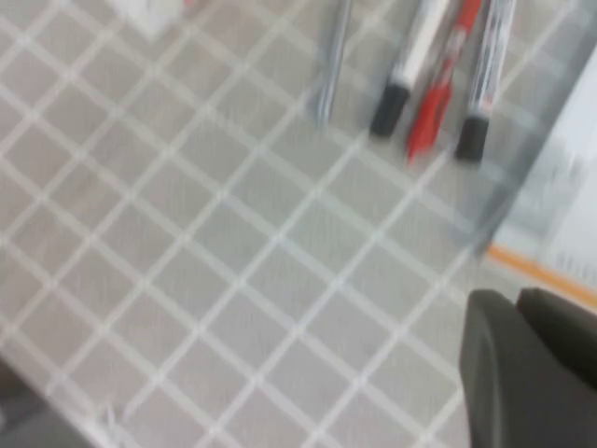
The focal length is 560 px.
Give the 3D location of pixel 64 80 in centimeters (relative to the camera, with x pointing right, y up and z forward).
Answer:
(-15.8, 10.5, 39.7)

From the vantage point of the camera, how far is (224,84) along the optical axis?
0.381 metres

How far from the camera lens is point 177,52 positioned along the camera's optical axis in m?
0.391

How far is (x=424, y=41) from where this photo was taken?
14.07 inches

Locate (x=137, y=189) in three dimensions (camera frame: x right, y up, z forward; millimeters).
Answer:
(-101, 27, 373)

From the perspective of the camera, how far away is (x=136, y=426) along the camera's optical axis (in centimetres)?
34.4

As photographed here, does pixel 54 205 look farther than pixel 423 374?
Yes

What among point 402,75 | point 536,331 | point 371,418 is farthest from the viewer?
point 402,75

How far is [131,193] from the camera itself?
1.225 ft

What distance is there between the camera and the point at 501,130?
35.2 cm

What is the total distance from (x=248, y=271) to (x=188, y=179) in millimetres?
74

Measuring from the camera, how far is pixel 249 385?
1.115 feet

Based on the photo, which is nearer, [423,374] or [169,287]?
[423,374]

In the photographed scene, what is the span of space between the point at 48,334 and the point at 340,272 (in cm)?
19.0

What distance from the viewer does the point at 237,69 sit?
0.382 metres

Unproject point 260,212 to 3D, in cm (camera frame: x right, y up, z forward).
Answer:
(-1.9, 1.2, 36.0)

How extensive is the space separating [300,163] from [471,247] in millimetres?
117

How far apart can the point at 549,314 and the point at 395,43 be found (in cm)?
30.5

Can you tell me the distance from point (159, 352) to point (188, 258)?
2.39 inches

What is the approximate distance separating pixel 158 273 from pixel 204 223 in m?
0.044

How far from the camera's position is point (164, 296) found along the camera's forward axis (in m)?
0.357

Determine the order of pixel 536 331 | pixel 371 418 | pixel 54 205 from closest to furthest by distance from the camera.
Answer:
pixel 536 331, pixel 371 418, pixel 54 205

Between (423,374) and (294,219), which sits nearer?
(423,374)
